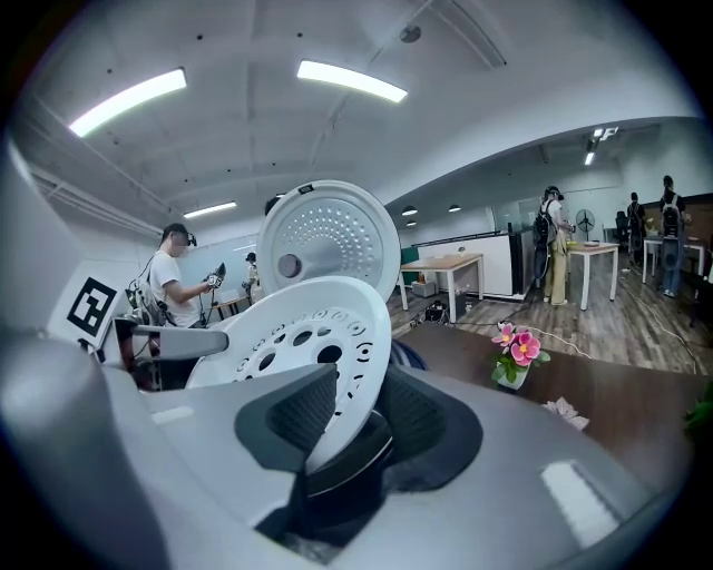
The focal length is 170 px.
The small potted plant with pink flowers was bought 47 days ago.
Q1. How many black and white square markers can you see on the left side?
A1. There is one black and white square marker on the left.

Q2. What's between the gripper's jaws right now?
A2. The gripper is holding a round white piece with holes in it.

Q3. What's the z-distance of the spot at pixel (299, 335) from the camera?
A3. About 0.5 feet from the camera.

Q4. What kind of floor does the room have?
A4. Grey wood-look planks

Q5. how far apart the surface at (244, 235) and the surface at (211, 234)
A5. Straight line: 3.6 feet.

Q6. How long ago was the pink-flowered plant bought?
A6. 47 days ago

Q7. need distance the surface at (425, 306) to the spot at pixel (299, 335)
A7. ~8.9 feet

